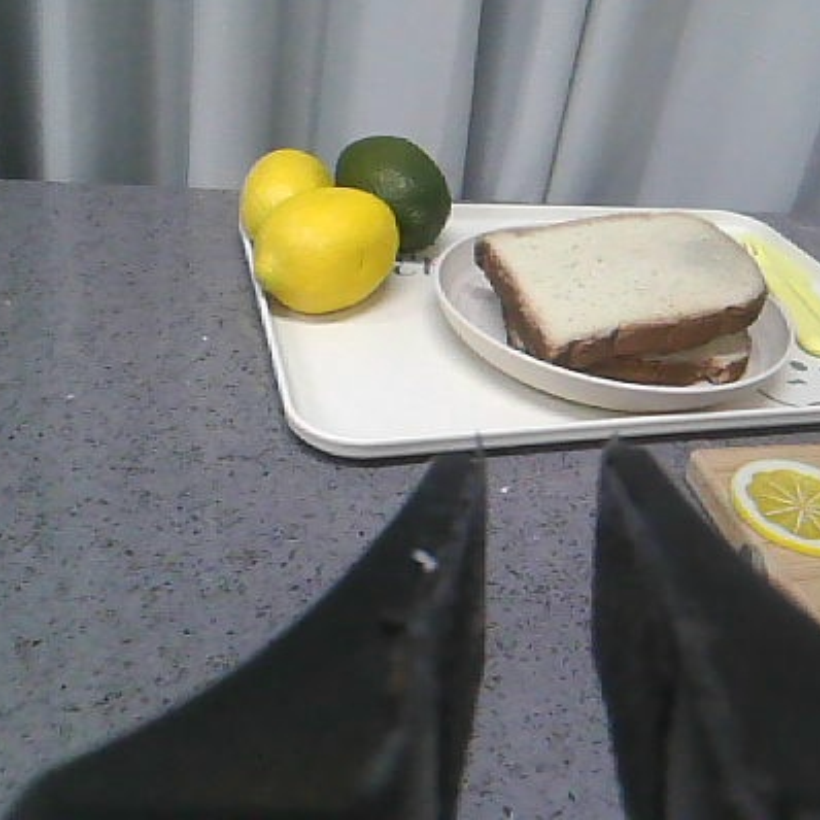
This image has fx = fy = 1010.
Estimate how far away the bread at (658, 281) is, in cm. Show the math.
Actual size ≈ 13.9 cm
Edge pixels: (504, 305), (757, 267)
Size in pixels = √((757 - 504)² + (305 - 267)²) = 256 px
Distance = focal length × actual size / size in pixels = 1010 × 13.9 / 256 = 54.8 cm
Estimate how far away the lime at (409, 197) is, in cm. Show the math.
Actual size ≈ 7.4 cm
Edge pixels: (357, 143), (441, 230)
Size in pixels = √((441 - 357)² + (230 - 143)²) = 121 px
Distance = focal length × actual size / size in pixels = 1010 × 7.4 / 121 = 61.8 cm
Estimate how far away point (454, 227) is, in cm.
67.6
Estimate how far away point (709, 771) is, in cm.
6.9
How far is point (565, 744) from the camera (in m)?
0.312
